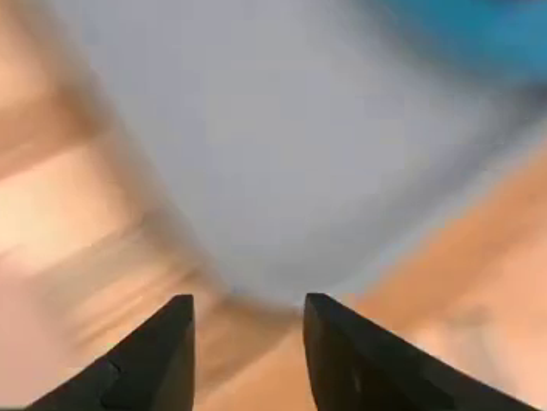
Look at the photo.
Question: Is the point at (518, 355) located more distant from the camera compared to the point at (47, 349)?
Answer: yes

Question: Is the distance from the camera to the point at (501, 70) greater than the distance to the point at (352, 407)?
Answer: yes

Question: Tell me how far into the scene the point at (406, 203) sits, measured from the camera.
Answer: about 34.0cm

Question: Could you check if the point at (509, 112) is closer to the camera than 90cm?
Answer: yes

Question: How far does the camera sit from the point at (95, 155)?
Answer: about 25.4cm

